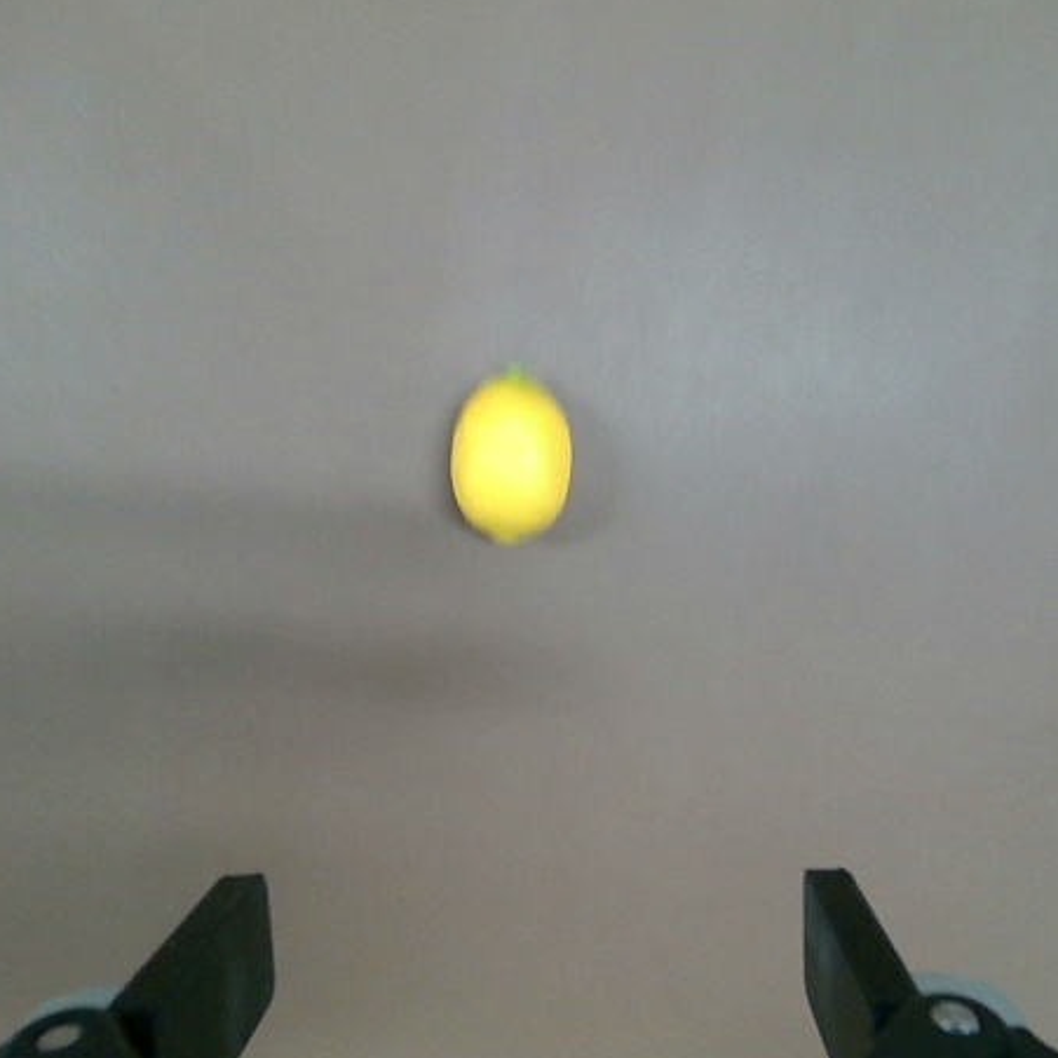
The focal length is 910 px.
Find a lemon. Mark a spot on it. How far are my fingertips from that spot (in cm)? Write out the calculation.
Where the fingertips would meet: at (539, 883), depth ≈ 16.4 cm
Lemon: at (512, 437), depth ≈ 45.6 cm
Forward = object depth − fingertip depth = 45.6 − 16.4 = 29.2 cm
Right of the fingertips ≈ -3.3 cm
Down from the fingertips ≈ -11.7 cm
Total distance = √(forward² + right² + down²) = √(29.2² + (-3.3)² + (-11.7)²) = 31.6 cm
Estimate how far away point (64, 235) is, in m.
0.476
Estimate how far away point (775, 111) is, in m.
0.472
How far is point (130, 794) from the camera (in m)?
0.532
